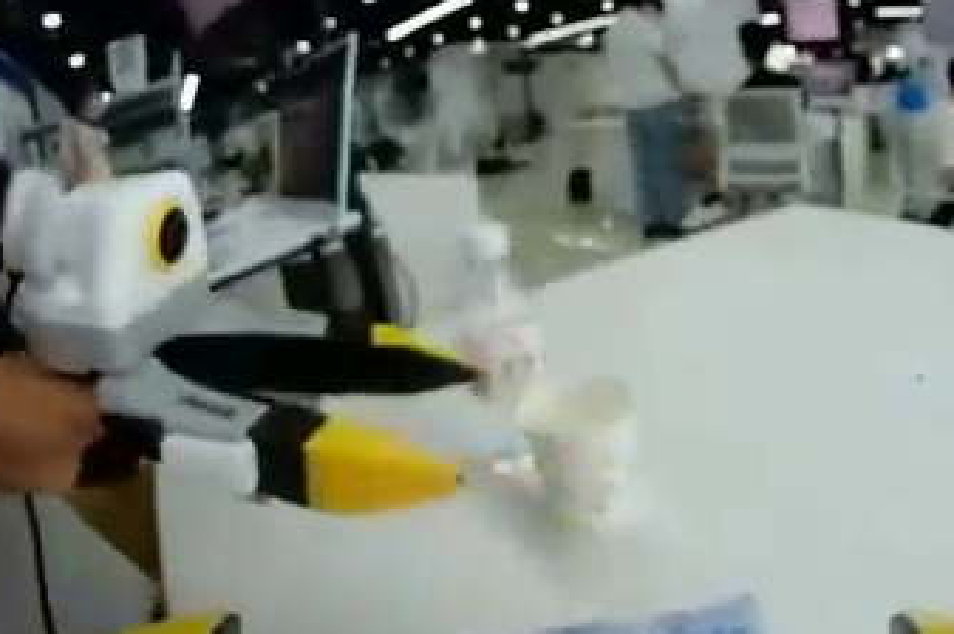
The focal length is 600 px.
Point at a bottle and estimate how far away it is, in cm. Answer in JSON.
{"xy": [499, 329], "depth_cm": 39.2}
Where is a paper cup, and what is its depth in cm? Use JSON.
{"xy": [576, 423], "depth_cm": 35.9}
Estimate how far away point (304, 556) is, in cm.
37.0
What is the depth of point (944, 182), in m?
2.072
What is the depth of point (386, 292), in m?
0.986
